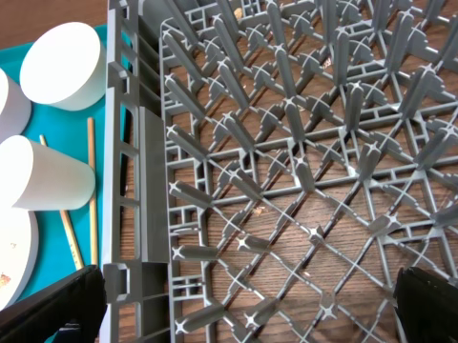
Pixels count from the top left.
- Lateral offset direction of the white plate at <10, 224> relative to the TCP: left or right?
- Left, as far as I can tell.
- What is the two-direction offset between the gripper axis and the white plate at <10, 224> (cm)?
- It's 30.4 cm left and 15.1 cm down in the gripper's frame.
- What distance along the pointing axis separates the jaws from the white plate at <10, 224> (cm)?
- Roughly 24.9 cm ahead of the tips.
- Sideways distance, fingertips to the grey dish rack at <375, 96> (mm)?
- That's 121 mm right.
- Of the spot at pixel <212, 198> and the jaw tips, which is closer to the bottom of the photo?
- The jaw tips are nearer the bottom of the photo than the spot at pixel <212, 198>.
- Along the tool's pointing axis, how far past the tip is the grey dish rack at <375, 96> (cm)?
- Estimated 23.7 cm.
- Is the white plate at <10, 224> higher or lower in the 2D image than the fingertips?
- In the 2D image, the white plate at <10, 224> appears higher than the fingertips.
